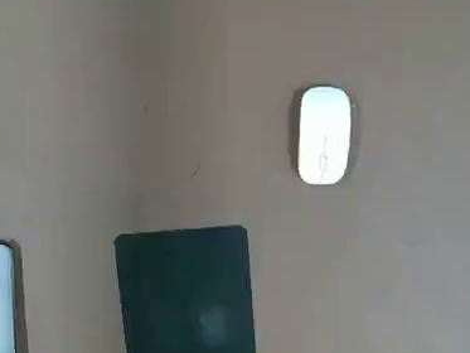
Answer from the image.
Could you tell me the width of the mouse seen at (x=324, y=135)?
Somewhere near 6.5 centimeters.

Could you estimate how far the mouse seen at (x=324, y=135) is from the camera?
Roughly 57.4 centimeters.

